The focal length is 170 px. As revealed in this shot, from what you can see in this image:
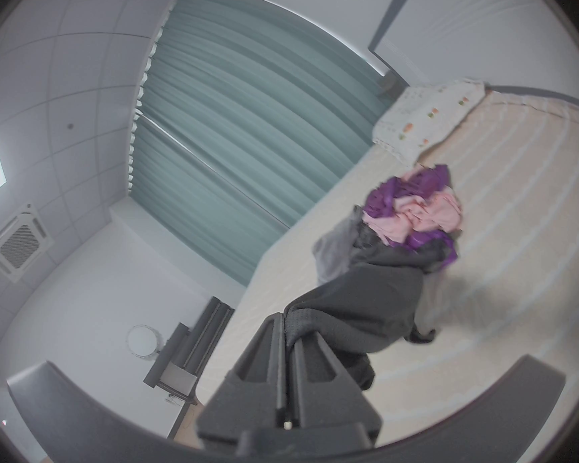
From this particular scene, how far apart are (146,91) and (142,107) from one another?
8.94 inches

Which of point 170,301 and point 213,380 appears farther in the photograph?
point 170,301

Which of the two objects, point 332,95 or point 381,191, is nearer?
point 381,191

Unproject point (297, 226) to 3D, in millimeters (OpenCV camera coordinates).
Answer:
(71, -42, 1466)

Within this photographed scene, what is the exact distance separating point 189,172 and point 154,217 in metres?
1.45

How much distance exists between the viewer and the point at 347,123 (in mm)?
1274

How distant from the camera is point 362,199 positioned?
0.75m

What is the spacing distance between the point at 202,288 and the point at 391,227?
2.90m

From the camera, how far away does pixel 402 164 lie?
1.981 feet

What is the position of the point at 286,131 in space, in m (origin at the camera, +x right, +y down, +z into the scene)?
(-0.024, -0.895, 1.415)

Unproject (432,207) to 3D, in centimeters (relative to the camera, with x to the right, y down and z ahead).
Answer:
(32.0, -5.1, 32.2)

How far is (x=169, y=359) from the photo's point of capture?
1679mm

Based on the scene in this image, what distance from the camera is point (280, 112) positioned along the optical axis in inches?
52.07

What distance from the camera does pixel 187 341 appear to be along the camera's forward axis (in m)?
1.96

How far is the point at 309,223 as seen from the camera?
124.6 centimetres

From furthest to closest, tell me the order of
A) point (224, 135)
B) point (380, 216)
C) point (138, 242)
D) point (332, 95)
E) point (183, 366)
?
point (138, 242) > point (183, 366) > point (224, 135) > point (332, 95) > point (380, 216)

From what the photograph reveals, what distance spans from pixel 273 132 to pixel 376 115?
913 millimetres

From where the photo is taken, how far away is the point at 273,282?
3.534 feet

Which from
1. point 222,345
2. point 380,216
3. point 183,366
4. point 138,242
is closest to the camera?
point 380,216

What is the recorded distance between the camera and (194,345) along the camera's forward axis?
6.556ft

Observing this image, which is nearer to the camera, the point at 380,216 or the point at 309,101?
the point at 380,216

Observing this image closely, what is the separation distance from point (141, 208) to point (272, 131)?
109.32 inches

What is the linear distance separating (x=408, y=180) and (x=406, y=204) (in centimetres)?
10.8
